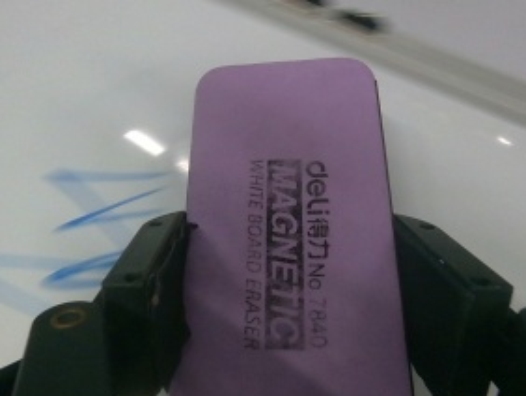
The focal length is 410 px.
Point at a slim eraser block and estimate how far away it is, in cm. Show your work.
Position in the image: (291, 380)
Opposite edges: (189, 254), (394, 254)
Size in the image = 394 - 189 = 205 px
Actual size ≈ 4.2 cm
Depth = focal length × actual size / size in the image = 410 × 4.2 / 205 = 8.4 cm
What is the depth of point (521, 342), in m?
0.062
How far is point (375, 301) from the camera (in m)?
0.079
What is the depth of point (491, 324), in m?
0.067
